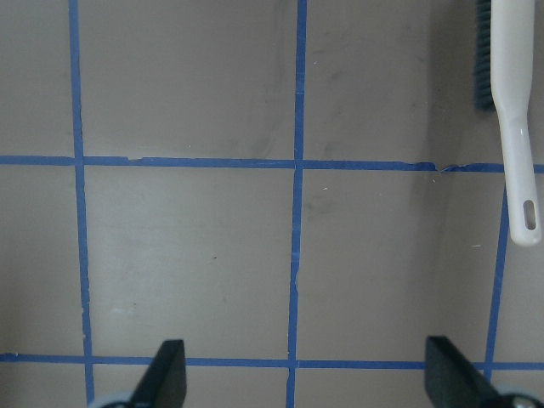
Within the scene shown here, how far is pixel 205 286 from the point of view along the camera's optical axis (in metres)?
0.461

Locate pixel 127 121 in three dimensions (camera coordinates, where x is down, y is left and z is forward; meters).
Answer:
(-0.088, 0.165, 0.432)

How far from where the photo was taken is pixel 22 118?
1.412ft

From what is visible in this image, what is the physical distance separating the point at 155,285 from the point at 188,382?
0.129 m

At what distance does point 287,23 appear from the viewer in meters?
0.417

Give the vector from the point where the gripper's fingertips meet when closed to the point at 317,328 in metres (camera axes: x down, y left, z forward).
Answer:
(0.091, -0.037, 0.308)

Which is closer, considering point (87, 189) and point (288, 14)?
point (288, 14)

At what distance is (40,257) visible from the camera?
455 mm

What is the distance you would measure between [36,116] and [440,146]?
0.448 m

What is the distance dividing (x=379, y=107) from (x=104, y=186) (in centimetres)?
31.9

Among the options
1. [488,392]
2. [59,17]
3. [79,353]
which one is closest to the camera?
[488,392]

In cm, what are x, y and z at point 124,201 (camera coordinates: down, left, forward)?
(0.0, 17.3, 44.5)

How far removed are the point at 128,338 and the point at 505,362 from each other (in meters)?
0.455

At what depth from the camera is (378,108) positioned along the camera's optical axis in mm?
431

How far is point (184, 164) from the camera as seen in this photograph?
0.439m

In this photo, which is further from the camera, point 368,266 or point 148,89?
point 368,266

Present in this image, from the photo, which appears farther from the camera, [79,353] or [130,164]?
[79,353]

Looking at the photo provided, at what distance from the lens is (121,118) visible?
43.1 centimetres

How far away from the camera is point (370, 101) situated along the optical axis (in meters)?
0.430

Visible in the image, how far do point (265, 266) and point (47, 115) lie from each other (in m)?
0.295

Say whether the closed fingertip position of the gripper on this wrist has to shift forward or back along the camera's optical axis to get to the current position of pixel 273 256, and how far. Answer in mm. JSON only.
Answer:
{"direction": "forward", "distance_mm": 296}

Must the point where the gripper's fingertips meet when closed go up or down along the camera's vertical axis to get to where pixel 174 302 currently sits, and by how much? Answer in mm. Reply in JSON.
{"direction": "down", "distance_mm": 59}

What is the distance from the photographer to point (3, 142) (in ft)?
1.425

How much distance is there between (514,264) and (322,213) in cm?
23.3

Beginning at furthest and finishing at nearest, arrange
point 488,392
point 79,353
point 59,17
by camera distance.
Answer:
point 79,353 > point 59,17 > point 488,392

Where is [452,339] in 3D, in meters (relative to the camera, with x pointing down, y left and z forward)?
(0.166, -0.210, 0.470)

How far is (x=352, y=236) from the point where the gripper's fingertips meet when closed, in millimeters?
303
